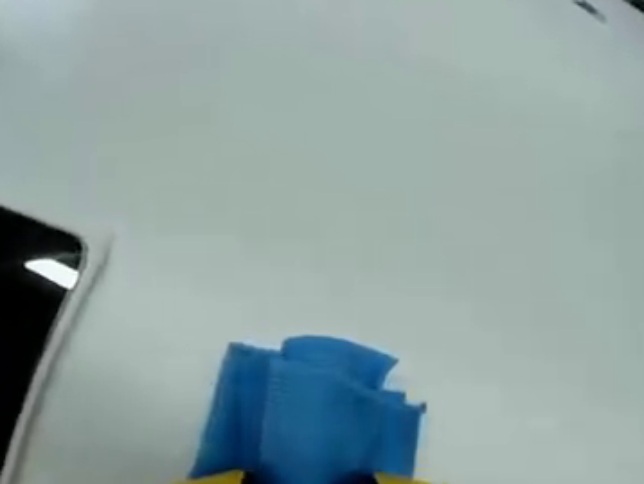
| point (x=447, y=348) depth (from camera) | 0.141 m. |
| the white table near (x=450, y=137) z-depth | 0.198 m. |
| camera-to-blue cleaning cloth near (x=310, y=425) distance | 0.094 m. |
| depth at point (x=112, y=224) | 0.162 m. |
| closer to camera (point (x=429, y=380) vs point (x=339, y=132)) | Point (x=429, y=380). |
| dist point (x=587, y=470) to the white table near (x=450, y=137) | 0.182 m. |
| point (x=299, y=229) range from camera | 0.163 m. |
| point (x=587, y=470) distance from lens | 0.115 m. |
